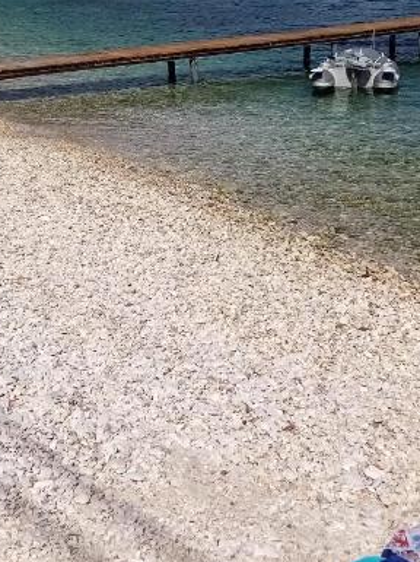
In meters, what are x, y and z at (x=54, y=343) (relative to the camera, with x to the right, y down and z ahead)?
(-1.43, 0.56, 8.61)

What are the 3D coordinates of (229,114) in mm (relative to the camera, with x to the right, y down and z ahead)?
(494, -4180, 22708)

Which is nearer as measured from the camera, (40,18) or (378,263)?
(378,263)

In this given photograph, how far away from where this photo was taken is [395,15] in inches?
2010

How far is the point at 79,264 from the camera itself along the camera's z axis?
35.3ft

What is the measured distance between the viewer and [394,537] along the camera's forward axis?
5701 mm

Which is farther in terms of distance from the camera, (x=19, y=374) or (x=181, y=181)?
(x=181, y=181)

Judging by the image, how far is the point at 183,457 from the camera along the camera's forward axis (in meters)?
6.79

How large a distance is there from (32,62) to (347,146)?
11162 mm

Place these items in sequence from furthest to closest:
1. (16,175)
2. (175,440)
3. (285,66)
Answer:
(285,66)
(16,175)
(175,440)

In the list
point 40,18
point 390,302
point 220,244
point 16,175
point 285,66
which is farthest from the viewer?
point 40,18

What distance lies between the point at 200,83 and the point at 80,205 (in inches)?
601

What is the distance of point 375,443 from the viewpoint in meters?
6.99

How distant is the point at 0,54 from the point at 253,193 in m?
23.0

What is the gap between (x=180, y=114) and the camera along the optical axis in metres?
23.0

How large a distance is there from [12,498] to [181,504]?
3.69 ft

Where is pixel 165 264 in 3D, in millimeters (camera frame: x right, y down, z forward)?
(-524, -202, 10859)

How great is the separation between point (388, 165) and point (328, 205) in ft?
10.5

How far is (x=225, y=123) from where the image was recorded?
2157 centimetres

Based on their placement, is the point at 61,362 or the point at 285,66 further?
the point at 285,66

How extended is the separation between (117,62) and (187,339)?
18981 mm

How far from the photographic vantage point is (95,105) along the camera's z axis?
975 inches

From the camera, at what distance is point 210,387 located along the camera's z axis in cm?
782
